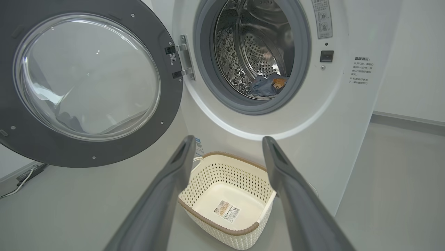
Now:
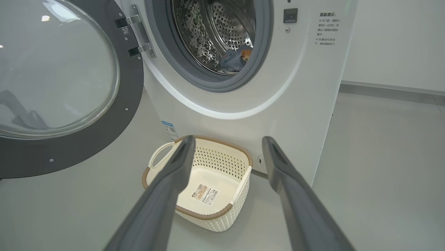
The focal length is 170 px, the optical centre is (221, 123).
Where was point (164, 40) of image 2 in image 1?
[205, 66]
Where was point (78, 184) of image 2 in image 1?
[105, 189]
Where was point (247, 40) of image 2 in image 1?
[275, 67]
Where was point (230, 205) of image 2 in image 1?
[257, 224]
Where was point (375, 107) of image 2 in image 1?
[399, 138]
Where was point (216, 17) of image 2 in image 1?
[247, 46]
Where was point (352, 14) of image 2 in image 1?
[385, 60]
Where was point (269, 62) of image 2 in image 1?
[303, 93]
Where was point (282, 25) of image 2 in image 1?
[318, 63]
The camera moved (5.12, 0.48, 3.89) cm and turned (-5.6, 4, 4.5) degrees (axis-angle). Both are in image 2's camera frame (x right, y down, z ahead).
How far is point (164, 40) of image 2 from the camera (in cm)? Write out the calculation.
In image 1: (205, 66)
Lens distortion: small
With the camera's turn undone = (205, 66) rotated by (5.6, -4, -4.5) degrees = (187, 48)
Shift in x = 187 - 164 = 23 px
Pixels from centre = 187 - 221 = -34 px
Depth = (focal length * move right - pixels from centre * move ahead) / shift = (170 * 5.12 - (-34) * 3.89) / 23 = (870.4 - (-132.26)) / 23 = 1002.66 / 23 = 43.6 cm
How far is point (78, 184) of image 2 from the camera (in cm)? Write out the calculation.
In image 1: (105, 189)
Lens distortion: too large to triangulate
Depth by eye ~ 65.2 cm
